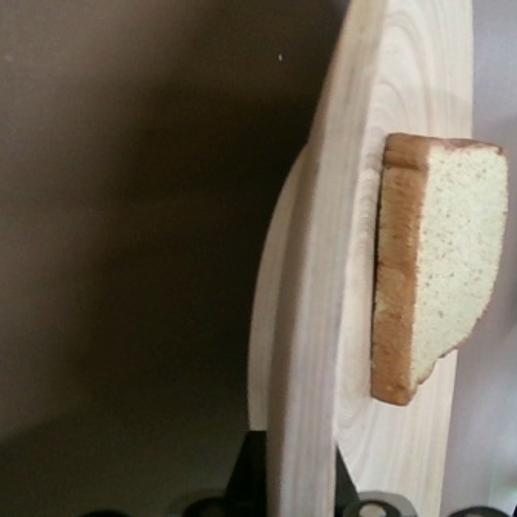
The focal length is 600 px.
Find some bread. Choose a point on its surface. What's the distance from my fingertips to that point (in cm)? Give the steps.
Where the fingertips would meet: pixel (295, 467), depth ≈ 16.4 cm
Bread: pixel (445, 188), depth ≈ 23.7 cm
Ahead = object depth - fingertip depth = 23.7 - 16.4 = 7.3 cm
Right of the fingertips ≈ 5.5 cm
Down from the fingertips ≈ -8.3 cm
Distance = √(ahead² + right² + down²) = √(7.3² + 5.5² + (-8.3)²) = 12.3 cm
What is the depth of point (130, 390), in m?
0.171
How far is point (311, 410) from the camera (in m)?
0.104
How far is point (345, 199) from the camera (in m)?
0.111
